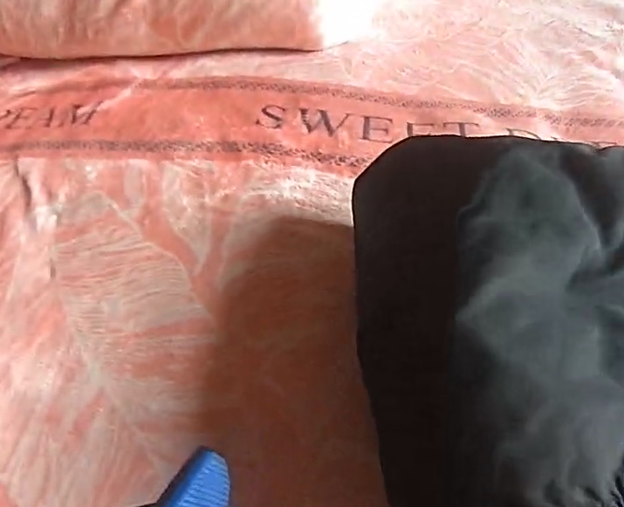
**Need depth of point 404,4 from the camera. Use centimetres. A rough figure will do.**
Around 67 centimetres

**What's the depth of point 471,203 in this frame, in centimetres? A rough figure will do.**
Around 24 centimetres

**Depth-wise, which is further back, point 244,116 or point 489,404?**
Point 244,116

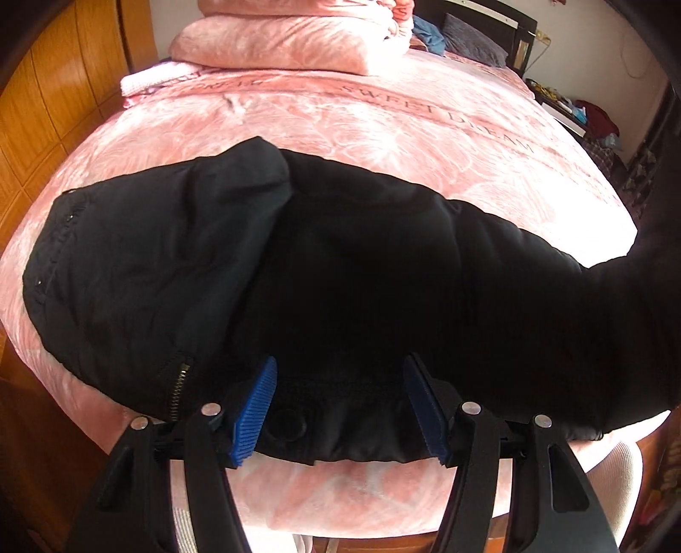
**Need depth of point 438,107 from the camera. Use centimetres. A rough figure will do.**
Around 40 centimetres

**What's the depth of point 477,307 in this frame, in centimetres? A rough figure will do.**
Around 15 centimetres

**Depth-wise, which is further back, point 274,506 or point 149,243?**
Point 149,243

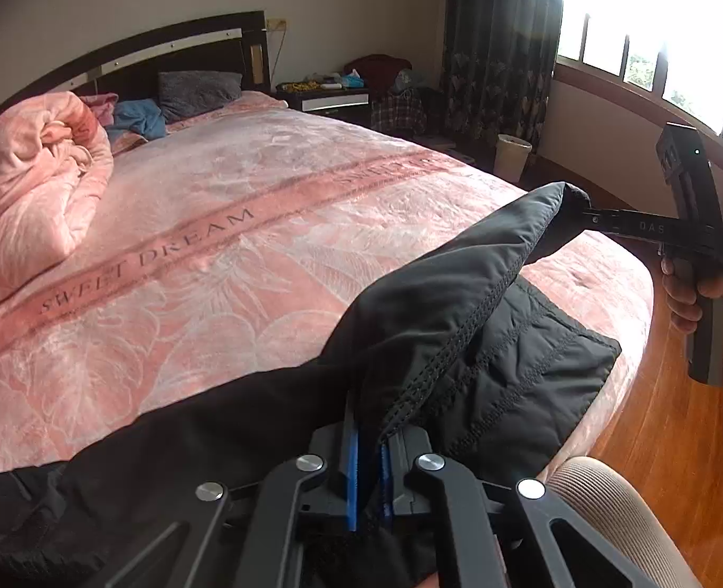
**Need depth of point 180,73 from the camera. Use centimetres. A rough figure will do.**
Around 116 centimetres

**What's the depth of point 593,329 in this frame, in centimetres? A rough figure will do.**
Around 32 centimetres

**Depth-wise, which is further back, point 565,211 or point 519,113?**
Point 519,113

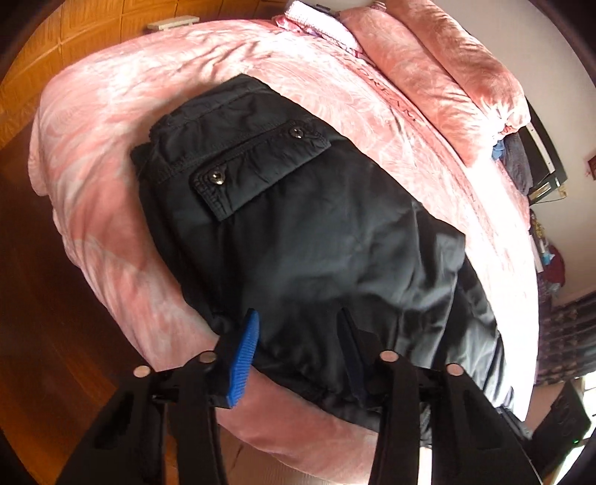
**Need depth of point 164,176 from the camera. Use centimetres. A rough figure will do.**
Around 13 centimetres

**What's the depth of point 419,164 in this frame, in centimetres? A rough figure will do.**
Around 35 centimetres

**Depth-wise, which is further back, point 355,364 or point 178,131?**
Point 178,131

